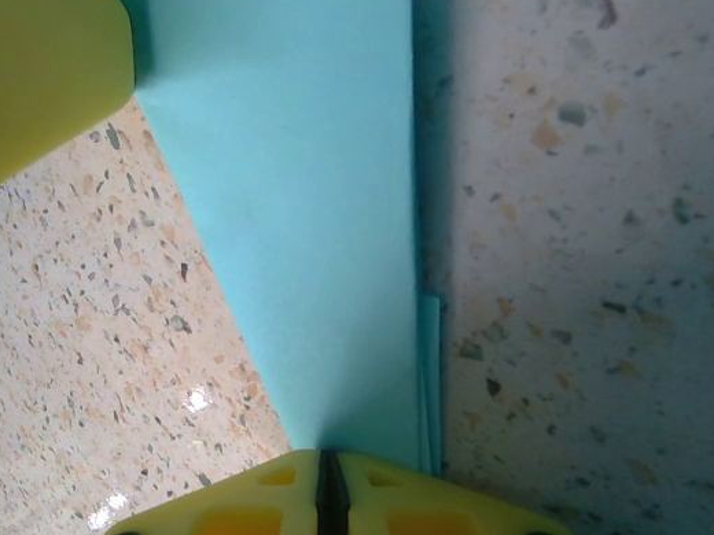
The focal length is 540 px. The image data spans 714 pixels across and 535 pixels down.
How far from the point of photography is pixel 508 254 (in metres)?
0.067

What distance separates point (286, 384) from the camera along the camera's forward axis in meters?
0.089

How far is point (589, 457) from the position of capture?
6.8 cm

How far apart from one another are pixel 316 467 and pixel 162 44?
6.7 centimetres

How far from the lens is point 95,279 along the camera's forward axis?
118mm

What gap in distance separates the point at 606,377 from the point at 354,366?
0.033 m

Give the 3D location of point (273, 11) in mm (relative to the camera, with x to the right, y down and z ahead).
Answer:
(-11, -33, 68)

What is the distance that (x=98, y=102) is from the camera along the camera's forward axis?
7.3 cm

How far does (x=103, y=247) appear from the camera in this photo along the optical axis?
0.113 m

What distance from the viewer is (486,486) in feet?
0.254

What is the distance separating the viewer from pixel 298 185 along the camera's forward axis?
75 millimetres

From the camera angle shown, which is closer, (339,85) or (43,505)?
(339,85)

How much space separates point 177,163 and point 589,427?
0.071 meters

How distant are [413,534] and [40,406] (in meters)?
0.129

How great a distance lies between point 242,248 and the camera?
0.085 m

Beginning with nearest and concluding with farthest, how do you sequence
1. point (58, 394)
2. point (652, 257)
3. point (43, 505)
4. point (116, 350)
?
point (652, 257)
point (116, 350)
point (58, 394)
point (43, 505)

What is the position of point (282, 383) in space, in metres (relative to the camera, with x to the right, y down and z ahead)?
(-0.013, 0.019, 0.089)

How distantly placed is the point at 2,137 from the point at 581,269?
69 mm

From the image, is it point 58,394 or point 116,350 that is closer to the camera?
point 116,350

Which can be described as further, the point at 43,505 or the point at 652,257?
the point at 43,505

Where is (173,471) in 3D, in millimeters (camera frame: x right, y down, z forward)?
(-42, 47, 121)

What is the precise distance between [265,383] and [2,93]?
57 millimetres

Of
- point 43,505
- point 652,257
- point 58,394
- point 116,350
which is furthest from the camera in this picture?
point 43,505
